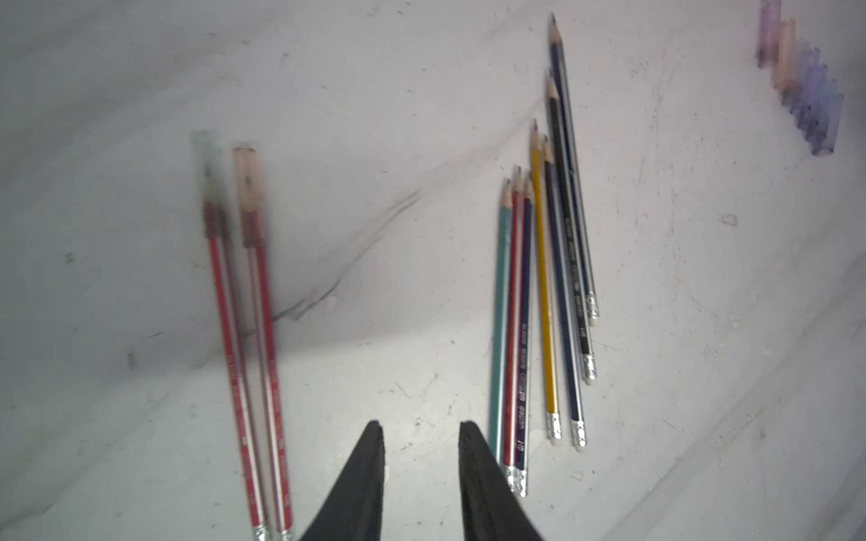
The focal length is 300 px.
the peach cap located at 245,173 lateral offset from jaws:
9.3 cm to the left.
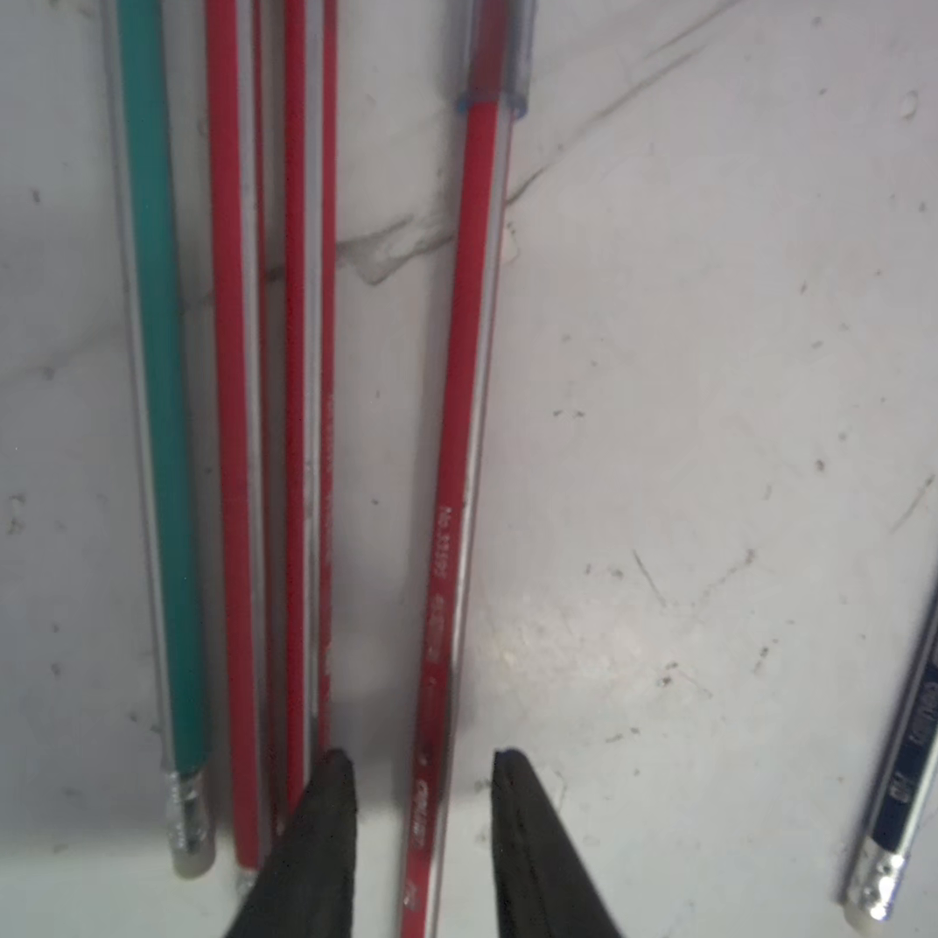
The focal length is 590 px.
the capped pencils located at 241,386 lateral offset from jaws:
2.8 cm to the left.
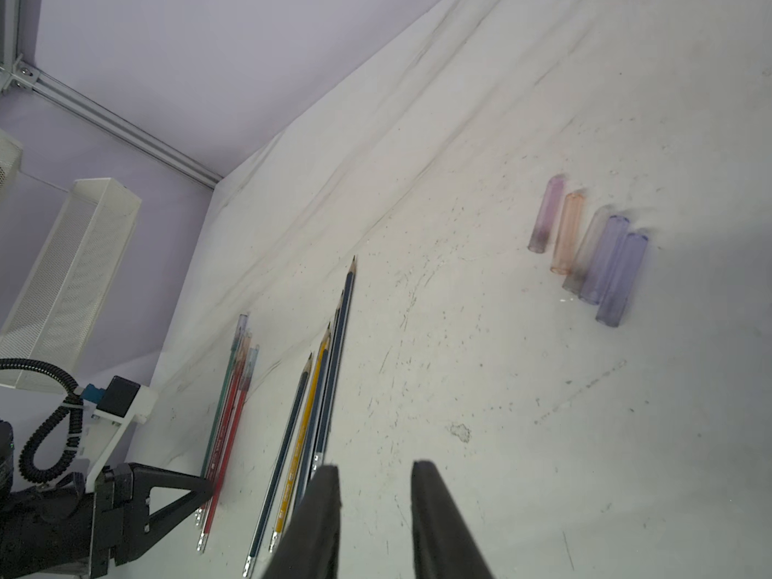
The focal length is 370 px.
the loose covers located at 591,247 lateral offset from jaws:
12.4 cm to the right.
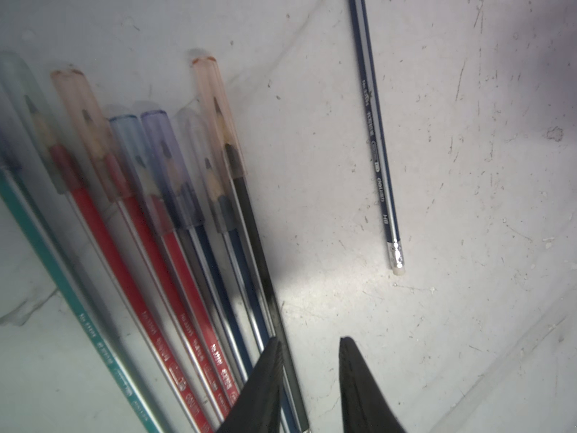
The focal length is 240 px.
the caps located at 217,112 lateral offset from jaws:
4.4 cm to the left.
